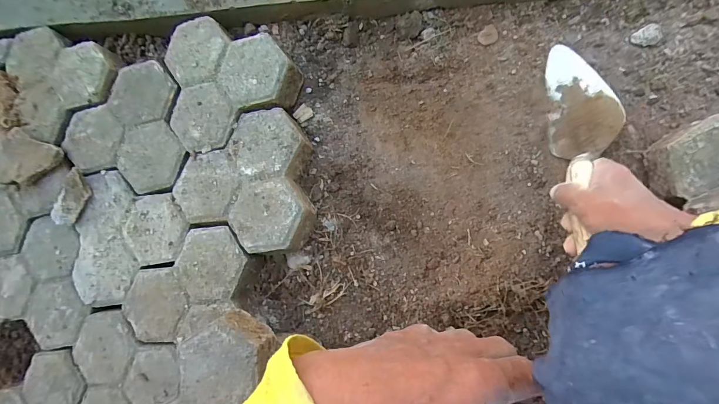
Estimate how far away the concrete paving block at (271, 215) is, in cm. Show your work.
Endpoints: (227, 216), (316, 215)
Real size ≈ 12.1 cm
Apparent size = √((316 - 227)² + (216 - 215)²) = 89 px
Focal length ≈ 360 px
Depth = focal length · real size / apparent size = 360 · 12.1 / 89 = 48.9 cm
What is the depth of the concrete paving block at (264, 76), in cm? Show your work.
Endpoints: (216, 79), (303, 79)
Real size ≈ 12.5 cm
Apparent size = 303 - 216 = 87 px
Depth = focal length · real size / apparent size = 360 · 12.5 / 87 = 51.7 cm
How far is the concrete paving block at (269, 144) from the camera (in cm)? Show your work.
Endpoints: (225, 147), (311, 147)
Real size ≈ 12.2 cm
Apparent size = 311 - 225 = 86 px
Depth = focal length · real size / apparent size = 360 · 12.2 / 86 = 51.1 cm
